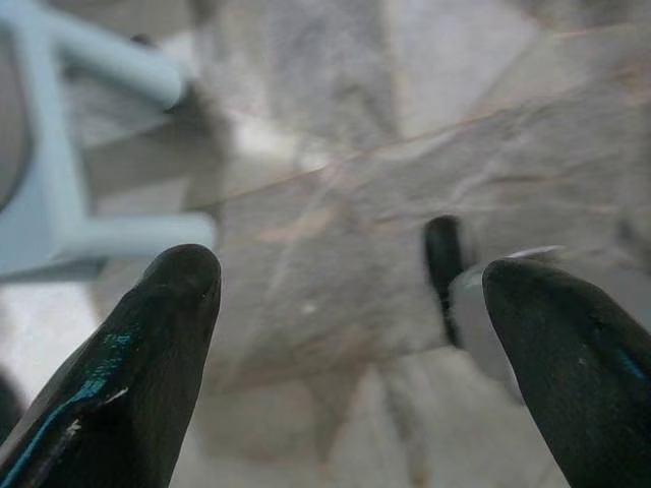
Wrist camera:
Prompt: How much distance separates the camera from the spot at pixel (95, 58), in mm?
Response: 521 mm

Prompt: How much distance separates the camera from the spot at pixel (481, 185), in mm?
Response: 599 mm

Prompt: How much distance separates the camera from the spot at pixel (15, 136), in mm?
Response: 391 mm

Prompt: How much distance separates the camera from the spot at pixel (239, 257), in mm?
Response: 679 mm

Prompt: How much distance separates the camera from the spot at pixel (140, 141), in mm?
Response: 736 mm

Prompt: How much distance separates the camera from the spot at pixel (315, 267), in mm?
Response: 651 mm

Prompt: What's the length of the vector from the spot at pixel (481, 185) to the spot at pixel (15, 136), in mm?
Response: 561 mm

